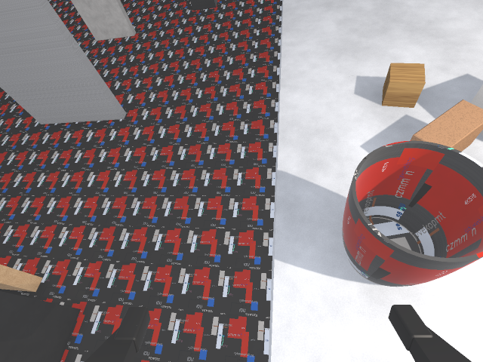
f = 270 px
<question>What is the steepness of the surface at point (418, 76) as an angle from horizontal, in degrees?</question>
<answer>About 0°.</answer>
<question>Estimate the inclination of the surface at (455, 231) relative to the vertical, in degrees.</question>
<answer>About 4°.</answer>
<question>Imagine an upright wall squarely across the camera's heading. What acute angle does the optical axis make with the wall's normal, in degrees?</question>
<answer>About 55°.</answer>
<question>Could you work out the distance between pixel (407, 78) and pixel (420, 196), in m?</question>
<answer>About 0.15 m.</answer>
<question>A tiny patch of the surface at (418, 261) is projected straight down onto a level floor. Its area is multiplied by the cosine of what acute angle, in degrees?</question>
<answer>About 90°.</answer>
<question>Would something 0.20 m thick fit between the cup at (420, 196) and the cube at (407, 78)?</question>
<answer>No.</answer>
